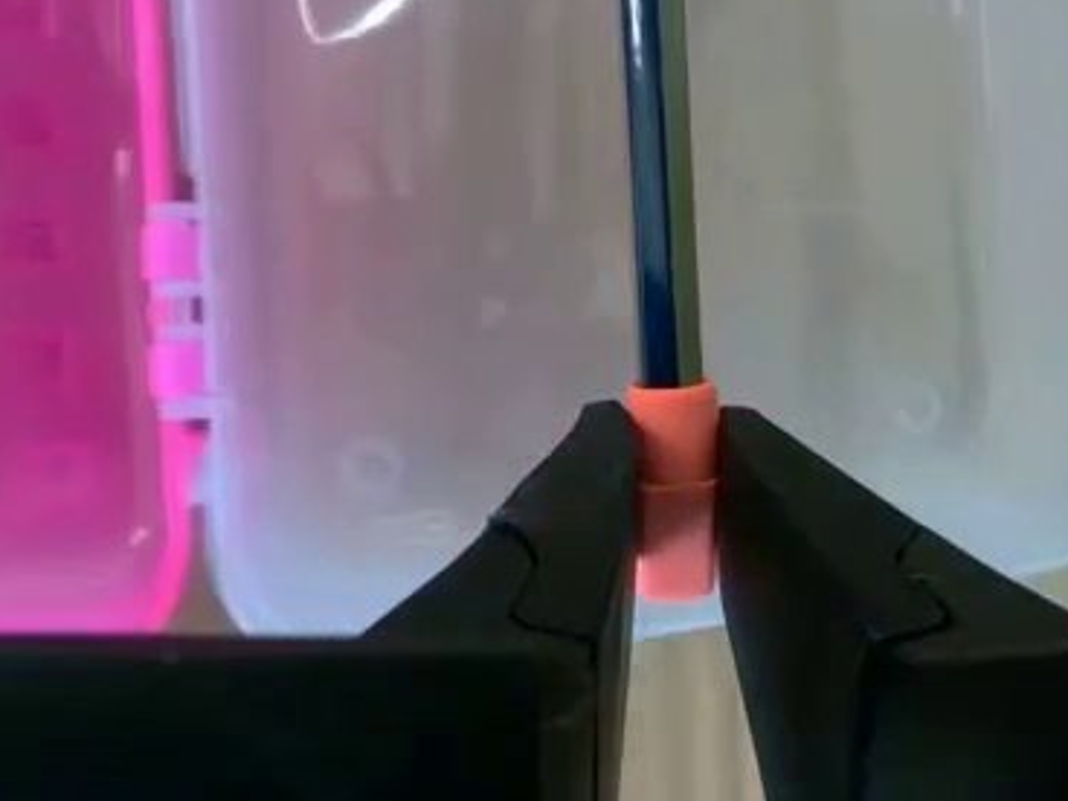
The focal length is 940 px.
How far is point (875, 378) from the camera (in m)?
0.16
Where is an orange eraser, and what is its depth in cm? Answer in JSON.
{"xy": [671, 410], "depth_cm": 9.6}
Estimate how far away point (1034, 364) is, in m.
0.17
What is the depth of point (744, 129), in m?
0.16
